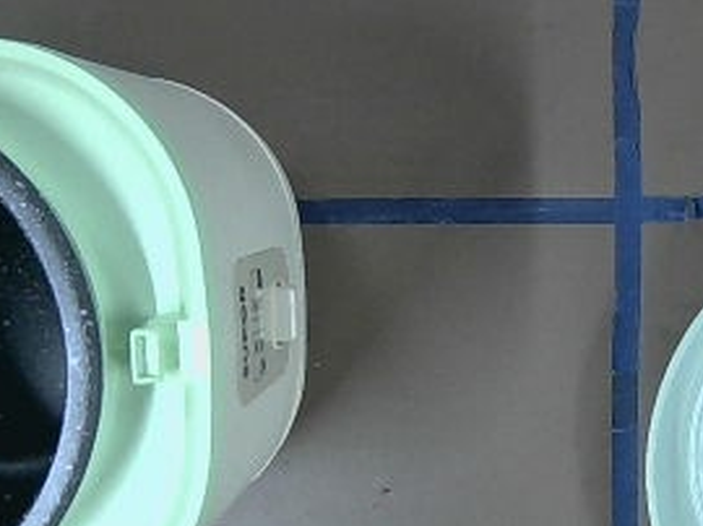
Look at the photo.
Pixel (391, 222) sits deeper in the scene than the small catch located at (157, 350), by 162 millimeters.
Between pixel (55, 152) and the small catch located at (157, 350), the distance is 54 millimeters.
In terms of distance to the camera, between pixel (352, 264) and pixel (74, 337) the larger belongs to pixel (352, 264).
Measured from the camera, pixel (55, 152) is 306 millimeters away.
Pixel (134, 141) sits 311 millimeters from the camera.
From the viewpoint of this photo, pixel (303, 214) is 472 millimeters away.
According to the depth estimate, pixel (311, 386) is 478 millimeters from the camera.
